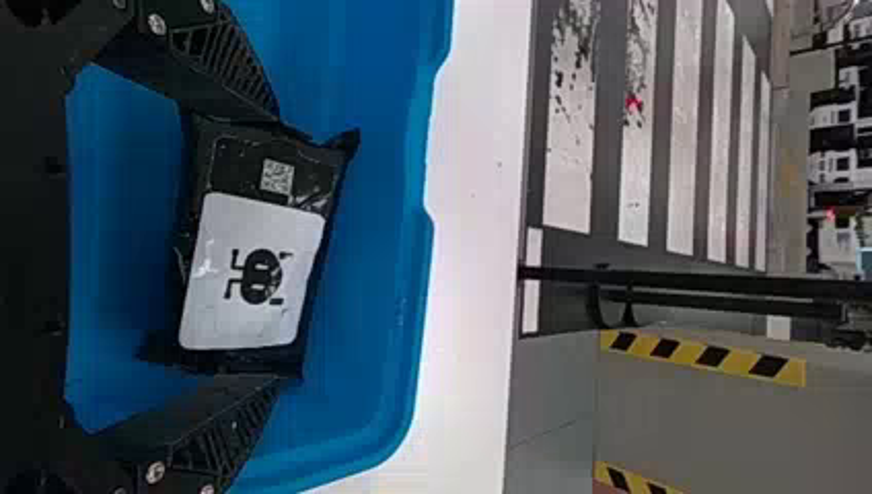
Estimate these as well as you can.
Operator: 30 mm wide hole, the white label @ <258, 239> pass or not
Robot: no
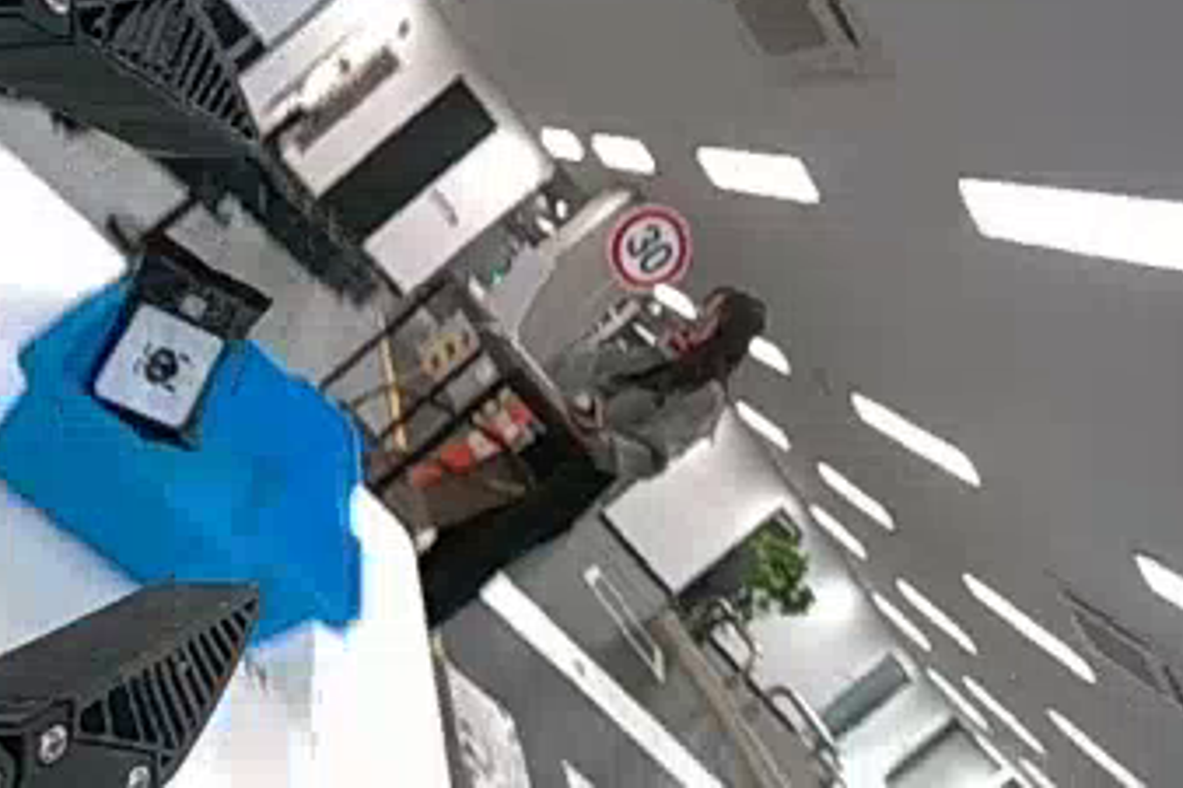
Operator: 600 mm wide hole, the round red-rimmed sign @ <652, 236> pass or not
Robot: yes
